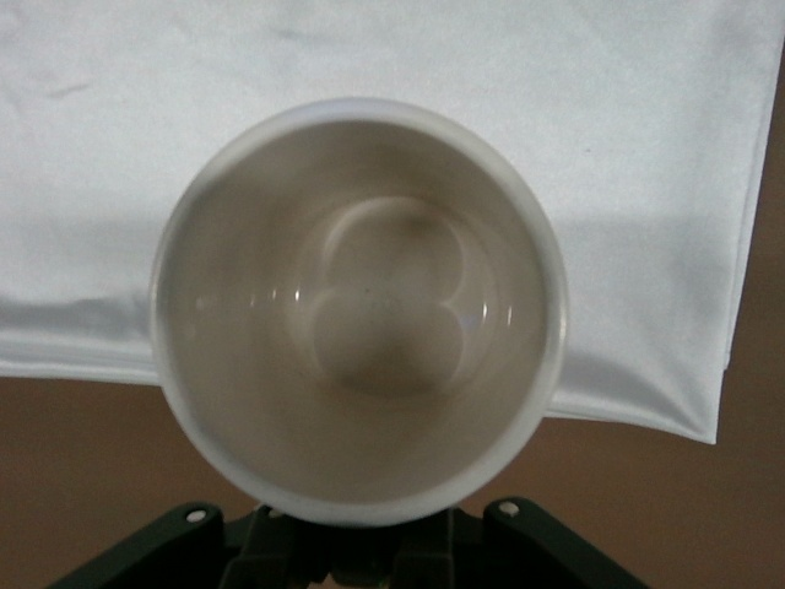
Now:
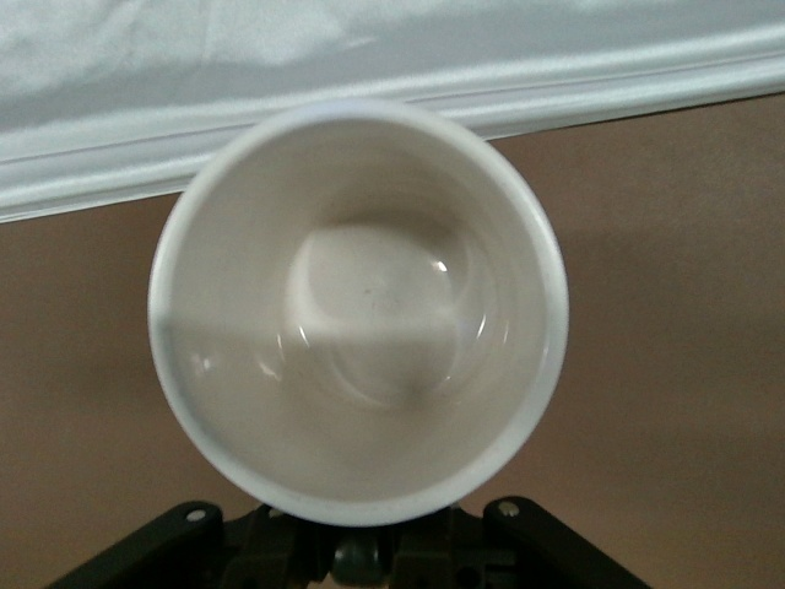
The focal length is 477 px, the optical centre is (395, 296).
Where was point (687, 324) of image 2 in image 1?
hidden
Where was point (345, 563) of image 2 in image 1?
moved
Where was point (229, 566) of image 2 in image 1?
on the gripper
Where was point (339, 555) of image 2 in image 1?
moved
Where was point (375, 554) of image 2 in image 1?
moved
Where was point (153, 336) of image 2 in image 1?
moved
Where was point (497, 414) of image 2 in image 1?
moved
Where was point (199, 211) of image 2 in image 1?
moved
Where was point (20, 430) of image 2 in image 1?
out of view
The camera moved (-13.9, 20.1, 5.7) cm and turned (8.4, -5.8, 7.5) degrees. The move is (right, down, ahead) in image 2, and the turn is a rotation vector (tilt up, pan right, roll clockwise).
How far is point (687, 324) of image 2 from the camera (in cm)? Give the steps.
In image 1: hidden, so can't triangulate
Estimated depth ≈ 23.2 cm
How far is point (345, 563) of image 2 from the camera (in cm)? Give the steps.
In image 1: it moved, so can't triangulate
Estimated depth ≈ 11.7 cm
